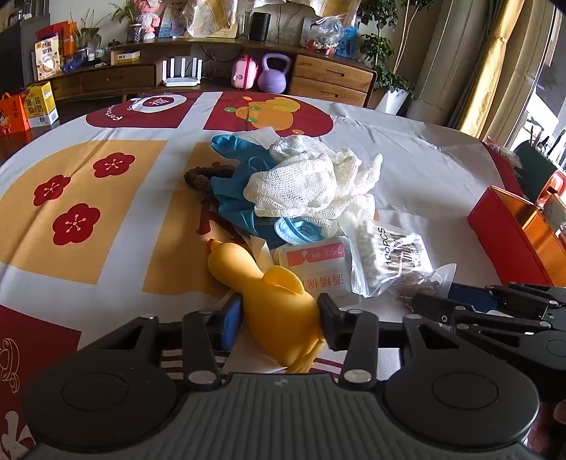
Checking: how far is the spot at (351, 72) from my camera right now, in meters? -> 1.38 m from the camera.
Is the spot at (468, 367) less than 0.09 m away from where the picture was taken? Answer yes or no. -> yes
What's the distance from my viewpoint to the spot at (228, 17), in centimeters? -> It's 123 cm away.
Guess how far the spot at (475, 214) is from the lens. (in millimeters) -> It's roughly 306 mm from the lens.
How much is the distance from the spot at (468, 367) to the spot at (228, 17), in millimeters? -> Best guess: 1873 mm.
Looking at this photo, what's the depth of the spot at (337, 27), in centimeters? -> Around 125 cm.
